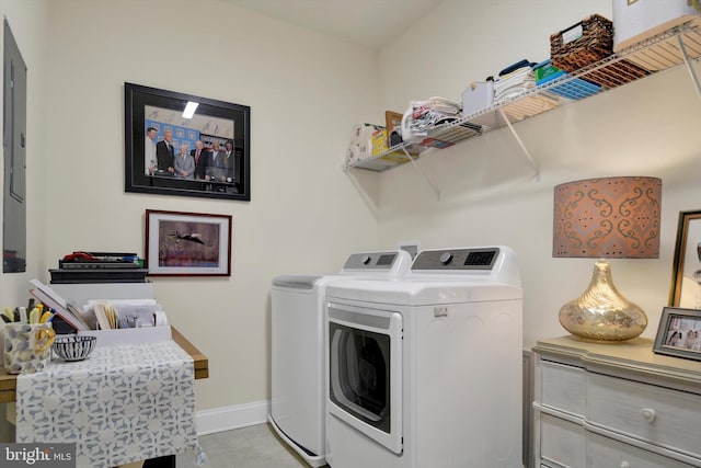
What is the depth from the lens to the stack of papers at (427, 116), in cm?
241.0
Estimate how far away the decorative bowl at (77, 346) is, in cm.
124.0
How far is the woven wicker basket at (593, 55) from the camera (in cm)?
163.4
